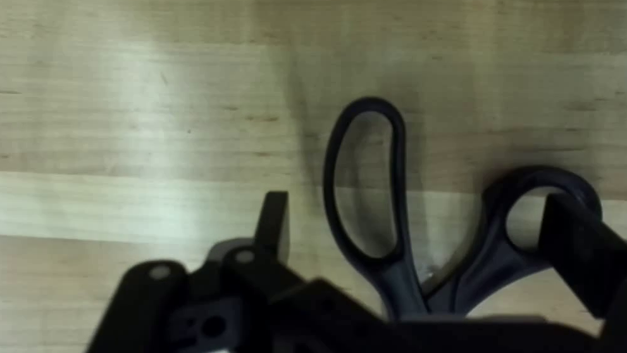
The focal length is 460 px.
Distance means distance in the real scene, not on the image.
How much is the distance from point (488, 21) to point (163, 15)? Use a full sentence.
The segment joining point (488, 21) and point (163, 15) has a length of 12 cm.
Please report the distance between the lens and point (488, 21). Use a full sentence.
From where the picture was taken, point (488, 21) is about 17 cm away.
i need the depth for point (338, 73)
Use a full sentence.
The estimated depth of point (338, 73) from the camera is 18 cm.
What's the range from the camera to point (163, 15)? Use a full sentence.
From where the picture was taken, point (163, 15) is about 18 cm away.
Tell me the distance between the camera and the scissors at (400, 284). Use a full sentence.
The depth of the scissors at (400, 284) is 19 cm.
